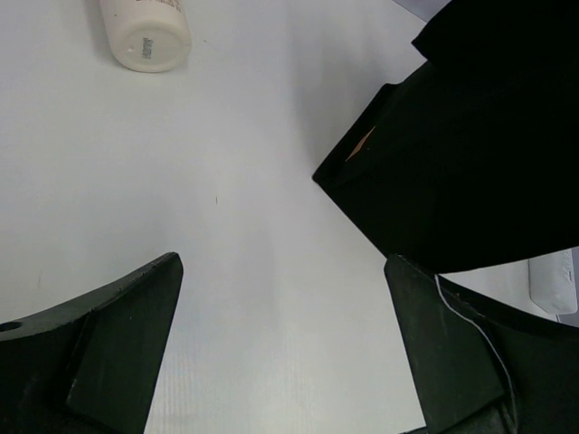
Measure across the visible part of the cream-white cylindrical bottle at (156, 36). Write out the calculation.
Real span ≈ 6.7 cm
Edge pixels: (107, 36), (190, 36)
Span in pixels = 190 - 107 = 83 px
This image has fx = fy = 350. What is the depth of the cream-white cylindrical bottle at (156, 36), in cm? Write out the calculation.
Distance = focal length × real span / span in pixels = 350 × 6.7 / 83 = 28.3 cm
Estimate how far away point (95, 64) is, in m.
0.311
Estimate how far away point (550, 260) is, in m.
0.620
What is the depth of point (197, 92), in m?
0.361
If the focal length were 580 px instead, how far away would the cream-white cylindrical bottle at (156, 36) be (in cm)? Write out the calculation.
Distance = focal length × real span / span in pixels = 580 × 6.7 / 83 = 46.8 cm
